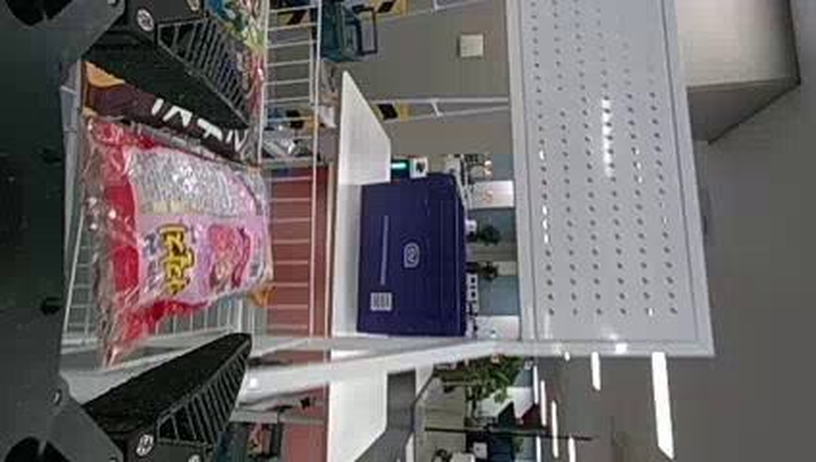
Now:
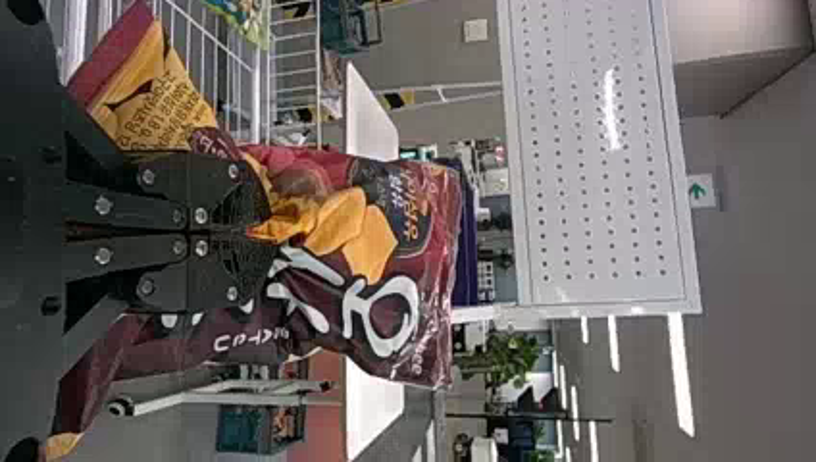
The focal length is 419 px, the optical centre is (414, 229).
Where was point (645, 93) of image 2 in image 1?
[658, 124]
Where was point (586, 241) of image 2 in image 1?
[593, 274]
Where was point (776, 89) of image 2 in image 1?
[761, 119]
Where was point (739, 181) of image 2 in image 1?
[724, 207]
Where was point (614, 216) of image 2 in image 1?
[623, 250]
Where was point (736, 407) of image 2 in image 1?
[715, 431]
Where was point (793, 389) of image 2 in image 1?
[773, 416]
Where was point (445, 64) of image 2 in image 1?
[440, 78]
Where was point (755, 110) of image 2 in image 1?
[741, 138]
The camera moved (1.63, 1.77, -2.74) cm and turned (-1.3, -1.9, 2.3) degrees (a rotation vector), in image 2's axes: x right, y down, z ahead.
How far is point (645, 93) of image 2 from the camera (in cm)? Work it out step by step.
Same point in image 1: (658, 124)
Lens distortion: small
Without the rotation = (658, 124) rotated by (1.3, 1.9, -2.3) degrees = (674, 101)
Disparity in x = 674 − 645 = 29 px
Pixels from centre = 674 − 414 = 260 px
Depth = (focal length × move right − pixels from centre × move ahead) / disparity = (419 × 1.63 − 260 × (-2.74)) / 29 = (682.97 − (-712.4)) / 29 = 1395.37 / 29 = 48.1 cm
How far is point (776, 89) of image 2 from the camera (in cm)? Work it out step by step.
Same point in image 1: (761, 119)
Lens distortion: small
Without the rotation = (761, 119) rotated by (1.3, 1.9, -2.3) degrees = (782, 91)
Disparity in x = 782 − 776 = 6 px, too small to triangulate
Depth by eye ≈ 218.6 cm
